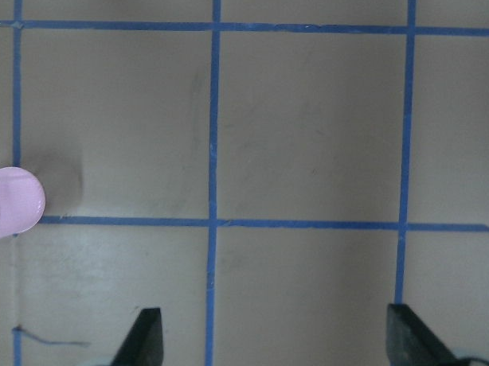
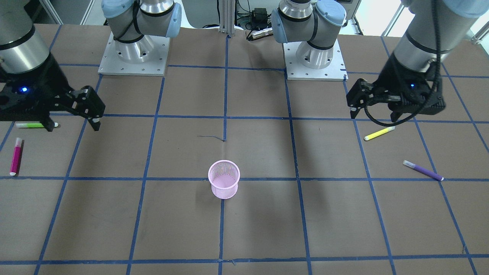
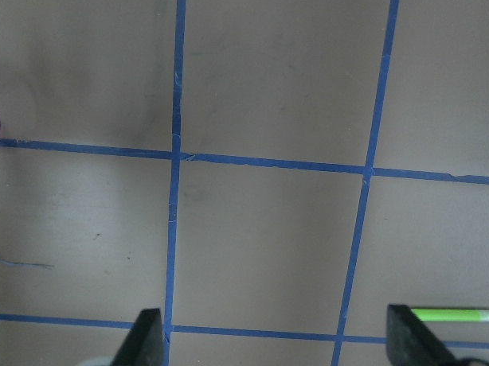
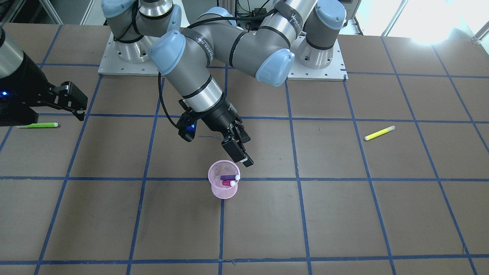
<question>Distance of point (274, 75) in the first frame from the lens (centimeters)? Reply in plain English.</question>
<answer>The distance between the lens and point (274, 75) in the first frame is 45.3 cm.</answer>
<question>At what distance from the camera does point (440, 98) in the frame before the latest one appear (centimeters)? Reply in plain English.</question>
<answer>The scene depth at point (440, 98) in the frame before the latest one is 44.1 cm.</answer>
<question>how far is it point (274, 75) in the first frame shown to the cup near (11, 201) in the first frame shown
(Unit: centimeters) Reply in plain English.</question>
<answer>The segment joining point (274, 75) in the first frame shown and the cup near (11, 201) in the first frame shown has a length of 32.8 cm.</answer>
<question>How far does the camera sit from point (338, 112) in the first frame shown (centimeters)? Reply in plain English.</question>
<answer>Point (338, 112) in the first frame shown lies at roughly 45.6 cm from the camera.</answer>
